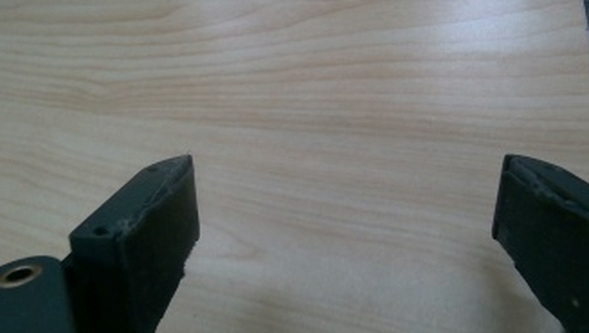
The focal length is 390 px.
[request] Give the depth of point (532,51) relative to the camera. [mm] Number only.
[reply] 147
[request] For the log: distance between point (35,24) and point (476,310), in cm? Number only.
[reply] 29.0
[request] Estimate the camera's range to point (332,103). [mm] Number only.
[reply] 155
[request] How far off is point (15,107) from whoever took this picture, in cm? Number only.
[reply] 20.2
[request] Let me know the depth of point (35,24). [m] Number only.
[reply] 0.252
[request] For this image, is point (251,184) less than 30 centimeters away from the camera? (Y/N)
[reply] Y
